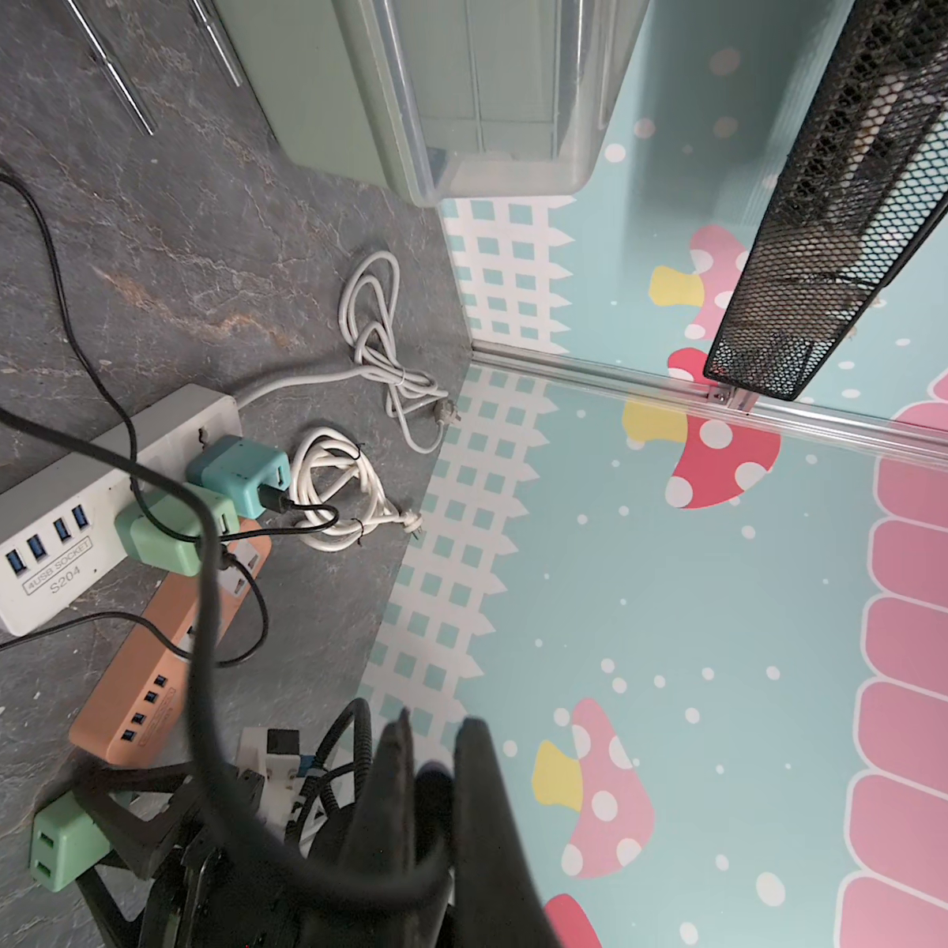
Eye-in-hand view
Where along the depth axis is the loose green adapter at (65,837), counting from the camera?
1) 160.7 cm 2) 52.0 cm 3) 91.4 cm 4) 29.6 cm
4) 29.6 cm
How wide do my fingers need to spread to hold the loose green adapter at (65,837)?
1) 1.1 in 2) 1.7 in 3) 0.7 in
2) 1.7 in
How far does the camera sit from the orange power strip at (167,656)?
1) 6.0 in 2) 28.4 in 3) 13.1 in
3) 13.1 in
